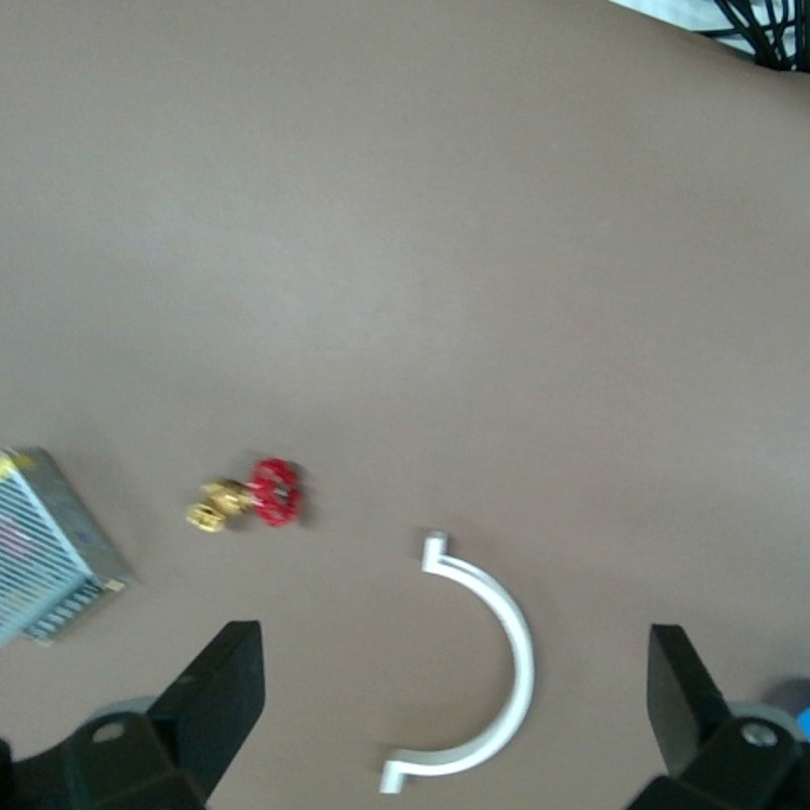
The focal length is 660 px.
Operator: In the gripper's own coordinates, how far up or down is the white curved bracket seen at <407, 763> from its approach axis?
a) 23.0 cm up
b) 23.0 cm down
Robot: b
Operator: Before grasping the white curved bracket seen at <407, 763>, should you move the gripper right?
a) No
b) Yes
Robot: a
Operator: What's the approach-axis offset to the red handwheel seen at <275, 480> from the fingertips?
a) 57.6 cm
b) 105.9 cm
c) 31.3 cm
Robot: c
Operator: Do you need to move left to be aligned with the red handwheel seen at <275, 480>?
a) No
b) Yes
Robot: b
Operator: How far must the end effector move forward until its tips are level with the white curved bracket seen at <407, 763>?
a) 65.7 cm
b) 30.5 cm
Robot: b
